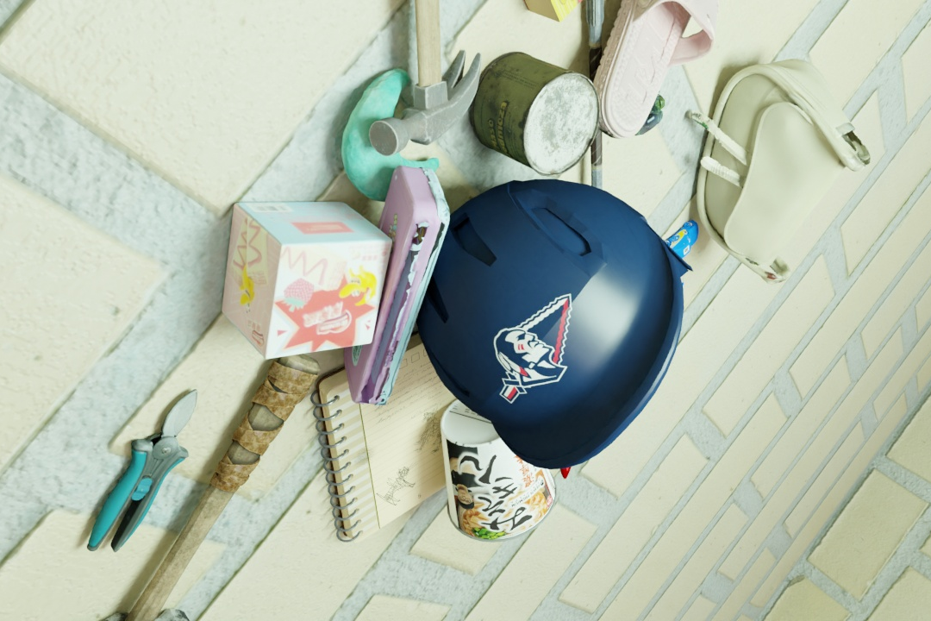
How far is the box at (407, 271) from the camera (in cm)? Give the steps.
Edge pixels: (428, 168), (366, 403)
Physical size ≈ 20.1 cm
Size in the image = √((428 - 366)² + (403 - 168)²) = 243 px
Focal length ≈ 790 px
Depth = focal length · physical size / size in the image = 790 · 20.1 / 243 = 65.3 cm
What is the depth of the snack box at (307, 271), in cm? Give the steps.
Edge pixels: (224, 280), (384, 280)
Physical size ≈ 12.3 cm
Size in the image = 384 - 224 = 160 px
Depth = focal length · physical size / size in the image = 790 · 12.3 / 160 = 60.7 cm
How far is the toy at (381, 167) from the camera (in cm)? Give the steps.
Edge pixels: (396, 68), (430, 169)
Physical size ≈ 8.5 cm
Size in the image = √((430 - 396)² + (169 - 68)²) = 107 px
Depth = focal length · physical size / size in the image = 790 · 8.5 / 107 = 62.8 cm
